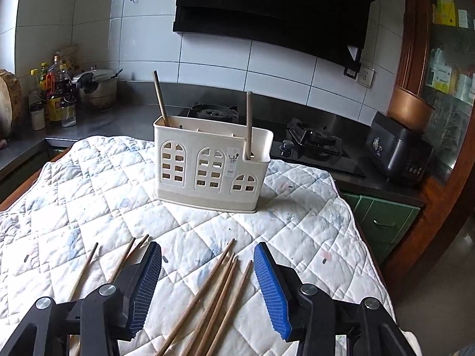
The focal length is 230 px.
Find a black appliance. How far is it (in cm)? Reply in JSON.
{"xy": [397, 152], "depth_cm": 63.2}
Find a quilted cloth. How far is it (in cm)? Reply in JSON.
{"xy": [89, 198], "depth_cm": 39.2}
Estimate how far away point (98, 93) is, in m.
0.88
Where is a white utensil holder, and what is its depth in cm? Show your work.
Position in the image: (212, 165)
Endpoints: (154, 158), (266, 171)
Size in the image = sqrt((266 - 154)**2 + (171 - 158)**2) = 113 px
Real size ~ 18.9 cm
Distance = focal length * real size / size in the image = 230 * 18.9 / 113 = 38.5 cm
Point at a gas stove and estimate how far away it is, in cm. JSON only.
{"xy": [313, 141], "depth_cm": 80.9}
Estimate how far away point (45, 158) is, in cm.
68.4
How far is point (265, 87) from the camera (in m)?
0.99
